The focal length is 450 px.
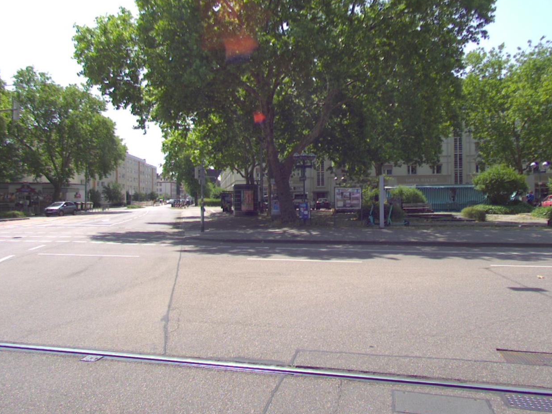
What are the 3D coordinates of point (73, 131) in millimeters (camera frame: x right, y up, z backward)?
(-25442, 9214, -55544)

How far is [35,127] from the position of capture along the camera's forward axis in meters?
56.3

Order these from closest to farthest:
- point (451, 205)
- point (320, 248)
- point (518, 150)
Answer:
point (320, 248)
point (451, 205)
point (518, 150)

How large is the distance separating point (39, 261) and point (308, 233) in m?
10.6

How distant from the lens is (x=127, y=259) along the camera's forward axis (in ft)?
36.6

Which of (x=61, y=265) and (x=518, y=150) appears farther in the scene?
(x=518, y=150)

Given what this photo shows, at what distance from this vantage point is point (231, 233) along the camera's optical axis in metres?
19.5

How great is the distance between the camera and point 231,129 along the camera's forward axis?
4163 centimetres

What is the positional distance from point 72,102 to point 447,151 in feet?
184

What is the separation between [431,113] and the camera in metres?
25.0

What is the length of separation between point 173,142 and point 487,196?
96.9ft

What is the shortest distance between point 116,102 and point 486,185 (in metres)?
28.8

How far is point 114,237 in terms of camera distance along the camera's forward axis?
18.2m

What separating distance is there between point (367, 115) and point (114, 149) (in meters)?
39.3

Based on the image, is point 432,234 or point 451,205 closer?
point 432,234

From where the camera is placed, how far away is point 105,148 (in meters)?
59.7

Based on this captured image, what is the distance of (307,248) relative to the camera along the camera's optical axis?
1433 cm

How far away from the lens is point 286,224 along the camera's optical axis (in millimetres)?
25198

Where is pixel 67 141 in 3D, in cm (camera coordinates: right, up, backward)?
(-3026, 931, -6443)

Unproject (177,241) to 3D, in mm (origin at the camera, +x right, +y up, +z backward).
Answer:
(-3753, -1265, -17036)

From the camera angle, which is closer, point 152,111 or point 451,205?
point 152,111

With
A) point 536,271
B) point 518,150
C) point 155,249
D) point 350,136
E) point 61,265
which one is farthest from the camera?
point 518,150

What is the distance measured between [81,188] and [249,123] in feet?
182
